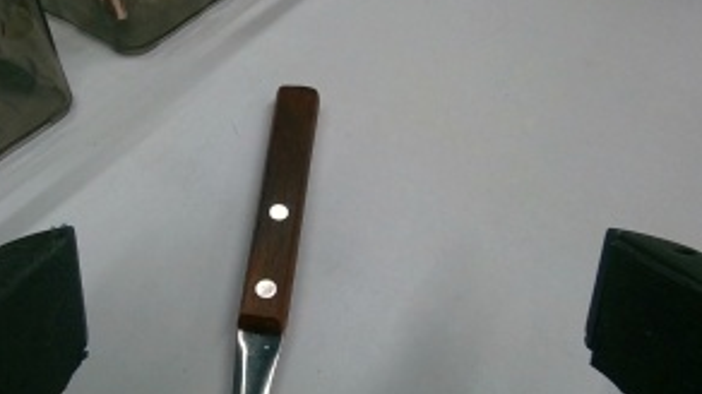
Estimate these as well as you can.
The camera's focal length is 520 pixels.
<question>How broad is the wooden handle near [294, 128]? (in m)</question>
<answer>0.013 m</answer>
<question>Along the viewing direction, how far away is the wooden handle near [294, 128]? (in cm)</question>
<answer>18.4 cm</answer>
